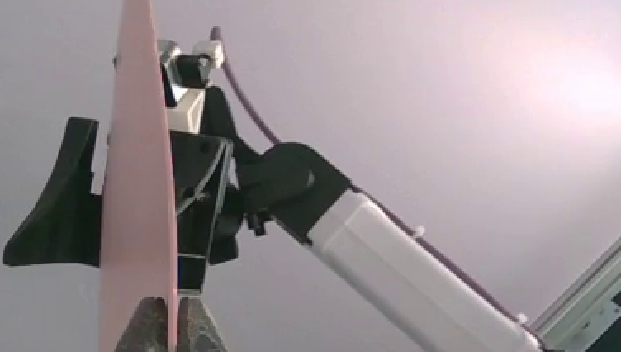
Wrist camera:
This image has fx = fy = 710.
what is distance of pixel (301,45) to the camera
Looks like 0.843m.
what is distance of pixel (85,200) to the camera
Looks like 0.465m.
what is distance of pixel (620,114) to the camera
Looks like 0.924m.
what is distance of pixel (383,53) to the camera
Looks like 0.863m.
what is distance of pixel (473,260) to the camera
Looks like 0.897m.
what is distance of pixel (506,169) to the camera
Looks like 0.900m.
